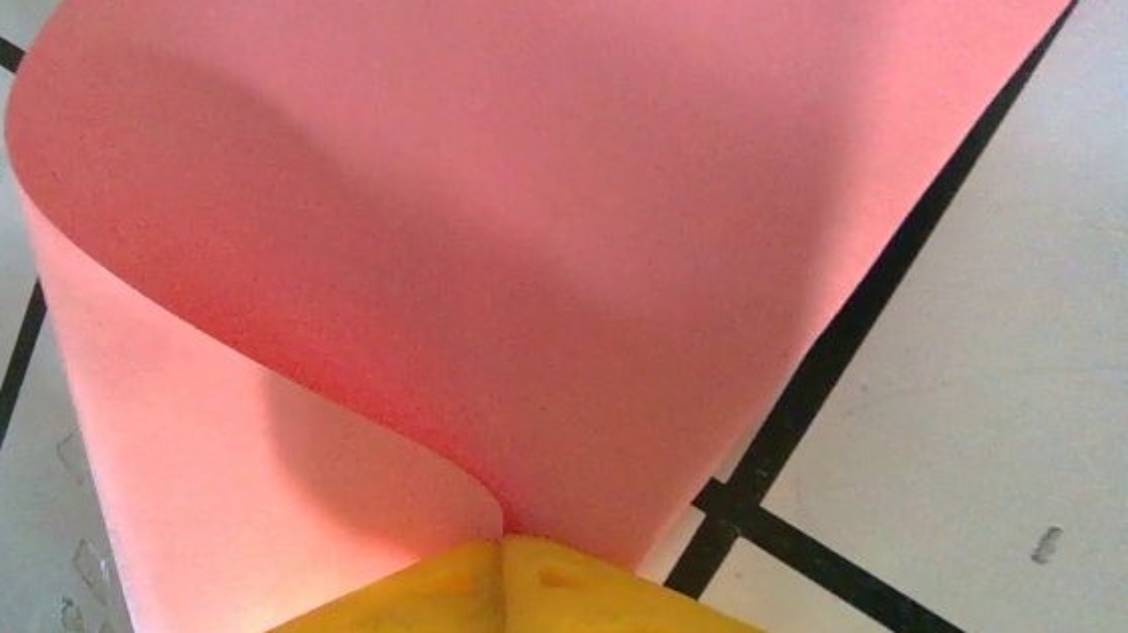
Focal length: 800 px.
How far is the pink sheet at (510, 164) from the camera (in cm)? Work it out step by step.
Actual size ≈ 12.8 cm
Opposite edges: (47, 287), (1050, 21)
Size in pixels = √((1050 - 47)² + (287 - 21)²) = 1038 px
Depth = focal length × actual size / size in pixels = 800 × 12.8 / 1038 = 9.9 cm
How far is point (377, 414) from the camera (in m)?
0.099
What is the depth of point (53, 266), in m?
0.117
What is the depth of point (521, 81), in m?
0.088
